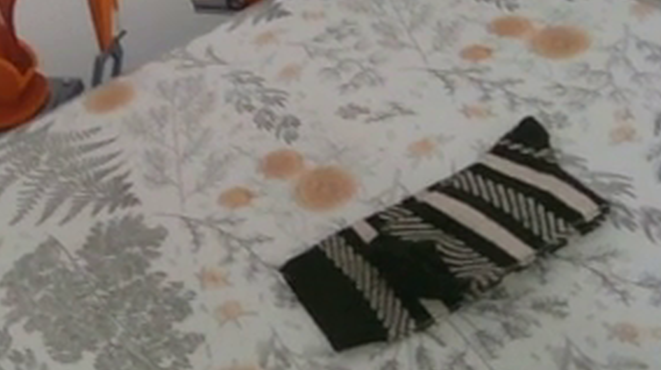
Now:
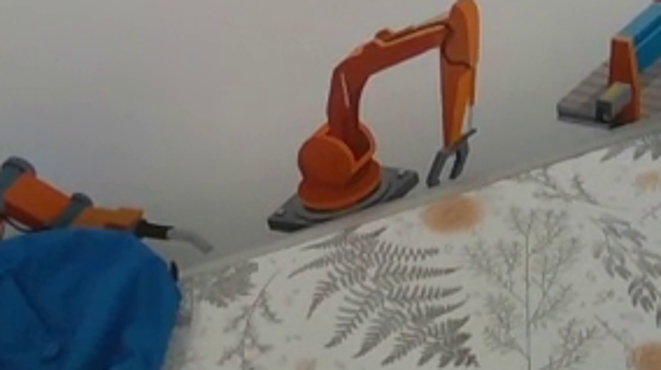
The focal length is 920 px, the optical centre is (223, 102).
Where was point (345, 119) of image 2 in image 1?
[4, 38]
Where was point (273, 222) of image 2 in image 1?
out of view
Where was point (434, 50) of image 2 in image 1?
out of view
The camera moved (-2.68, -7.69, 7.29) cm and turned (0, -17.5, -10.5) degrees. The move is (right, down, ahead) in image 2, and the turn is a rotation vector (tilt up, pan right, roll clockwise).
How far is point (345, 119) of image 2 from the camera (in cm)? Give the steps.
Match in image 1: (4, 38)
Lens distortion: small
With the camera's turn undone = (4, 38) rotated by (0, 17.5, 10.5) degrees = (302, 27)
Parallax in y = 27 - 119 = -92 px
Pixels from centre = 27 - 102 = -75 px
Depth = (focal length · move down - pixels from centre · move ahead) / parallax = (920 · (-7.69) - (-75) · 7.29) / (-92) = (-7074.8 - (-546.75)) / (-92) = -6528.05 / (-92) = 71.0 cm
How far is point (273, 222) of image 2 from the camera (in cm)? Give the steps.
Match in image 1: out of view, so can't triangulate
Depth ≈ 73.4 cm
